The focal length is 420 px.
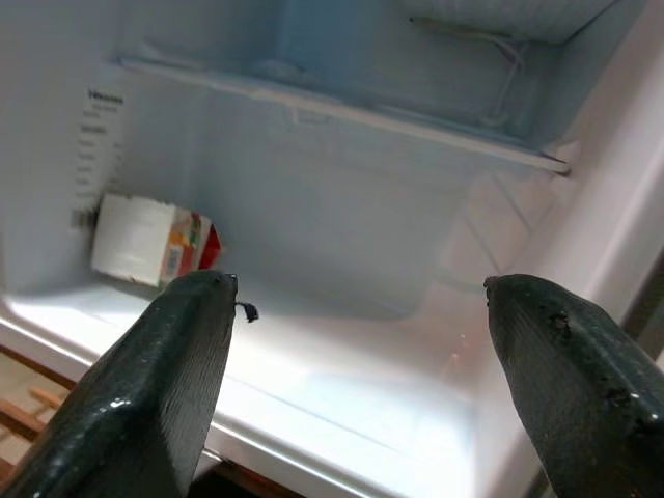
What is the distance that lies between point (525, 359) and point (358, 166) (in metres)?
0.33

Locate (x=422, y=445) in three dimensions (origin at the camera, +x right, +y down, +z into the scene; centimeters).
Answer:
(5.9, 13.1, 27.2)

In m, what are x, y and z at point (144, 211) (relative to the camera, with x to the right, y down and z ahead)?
(-0.161, -0.028, 0.359)

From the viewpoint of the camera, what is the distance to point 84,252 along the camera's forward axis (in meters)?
0.37

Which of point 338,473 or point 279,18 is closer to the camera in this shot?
point 338,473

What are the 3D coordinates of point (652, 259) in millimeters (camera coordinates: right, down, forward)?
(124, 6, 162)

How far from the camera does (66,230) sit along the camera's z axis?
1.139 feet

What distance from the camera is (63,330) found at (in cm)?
30.7

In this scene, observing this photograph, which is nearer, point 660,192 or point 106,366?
point 106,366

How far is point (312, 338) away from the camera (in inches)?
14.15

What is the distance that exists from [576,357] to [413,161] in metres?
0.33

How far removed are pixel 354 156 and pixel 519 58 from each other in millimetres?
220

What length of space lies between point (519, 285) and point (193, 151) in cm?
41.6

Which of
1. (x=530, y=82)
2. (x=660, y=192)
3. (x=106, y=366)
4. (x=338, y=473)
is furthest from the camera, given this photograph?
(x=530, y=82)

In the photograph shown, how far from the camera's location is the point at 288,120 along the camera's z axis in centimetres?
40.4

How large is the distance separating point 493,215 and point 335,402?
205 millimetres

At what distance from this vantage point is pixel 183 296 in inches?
3.05

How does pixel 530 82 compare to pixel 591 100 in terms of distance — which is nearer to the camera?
pixel 591 100

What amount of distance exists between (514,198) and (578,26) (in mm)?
164

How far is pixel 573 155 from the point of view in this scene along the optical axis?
0.26 metres

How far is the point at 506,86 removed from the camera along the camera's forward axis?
462 millimetres

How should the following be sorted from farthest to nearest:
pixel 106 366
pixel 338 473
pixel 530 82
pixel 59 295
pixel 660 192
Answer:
pixel 530 82
pixel 59 295
pixel 338 473
pixel 660 192
pixel 106 366

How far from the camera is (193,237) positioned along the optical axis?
1.264 ft
